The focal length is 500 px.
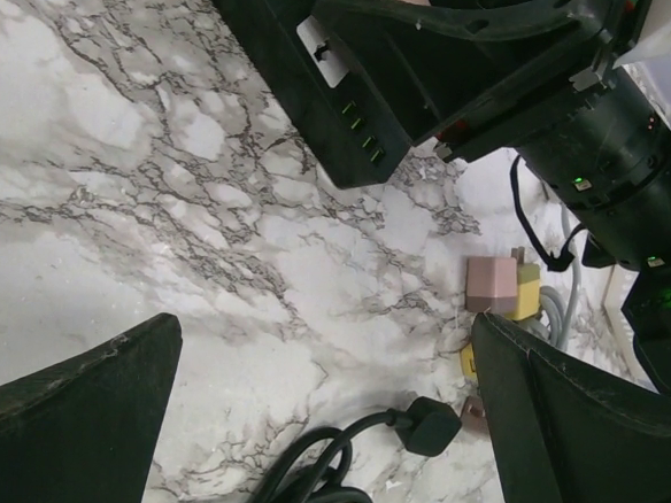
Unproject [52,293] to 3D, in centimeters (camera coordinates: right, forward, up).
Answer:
(-11.3, 20.0, -1.7)

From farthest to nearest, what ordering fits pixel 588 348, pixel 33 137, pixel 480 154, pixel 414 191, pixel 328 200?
pixel 588 348
pixel 414 191
pixel 328 200
pixel 480 154
pixel 33 137

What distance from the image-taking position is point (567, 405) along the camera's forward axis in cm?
8.5

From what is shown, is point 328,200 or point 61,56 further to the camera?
point 328,200

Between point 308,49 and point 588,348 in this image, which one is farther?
point 588,348

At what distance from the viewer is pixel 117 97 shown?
8.47 inches

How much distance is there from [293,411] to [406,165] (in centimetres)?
17.9

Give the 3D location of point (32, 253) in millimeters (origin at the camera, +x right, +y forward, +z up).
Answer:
(-117, 196, -1)

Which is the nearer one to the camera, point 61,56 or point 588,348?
point 61,56

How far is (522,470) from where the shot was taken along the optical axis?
107 millimetres

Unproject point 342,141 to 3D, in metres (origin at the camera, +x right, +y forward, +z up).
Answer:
(0.004, 0.264, 0.058)

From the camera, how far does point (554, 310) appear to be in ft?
1.430

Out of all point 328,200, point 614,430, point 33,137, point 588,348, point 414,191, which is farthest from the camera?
point 588,348

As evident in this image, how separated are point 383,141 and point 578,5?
0.399ft

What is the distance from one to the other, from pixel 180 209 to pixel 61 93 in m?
0.066

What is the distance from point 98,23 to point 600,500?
0.771 ft

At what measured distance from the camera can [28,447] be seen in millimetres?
78

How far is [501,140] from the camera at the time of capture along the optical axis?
0.714 feet

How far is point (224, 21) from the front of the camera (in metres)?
0.248

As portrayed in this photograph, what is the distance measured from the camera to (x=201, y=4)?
0.240 m

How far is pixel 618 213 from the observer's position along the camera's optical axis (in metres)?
0.226

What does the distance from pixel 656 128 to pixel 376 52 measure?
0.130 metres

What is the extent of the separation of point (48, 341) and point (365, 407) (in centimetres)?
19.6
